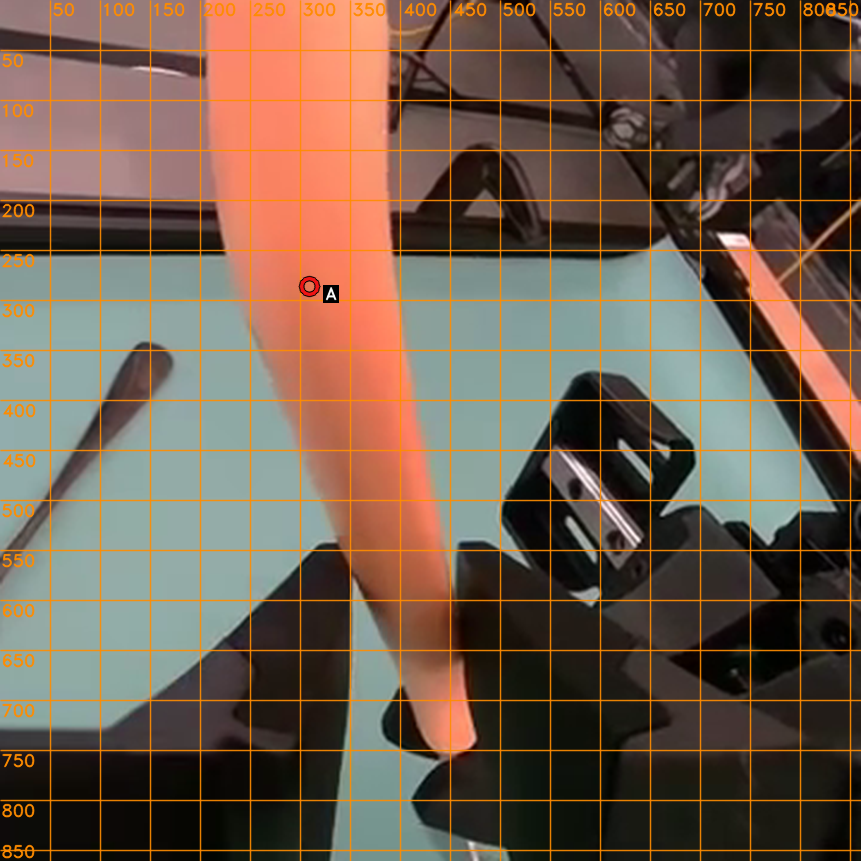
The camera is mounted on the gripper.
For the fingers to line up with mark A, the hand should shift 1.2 cm left.
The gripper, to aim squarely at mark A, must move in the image up.
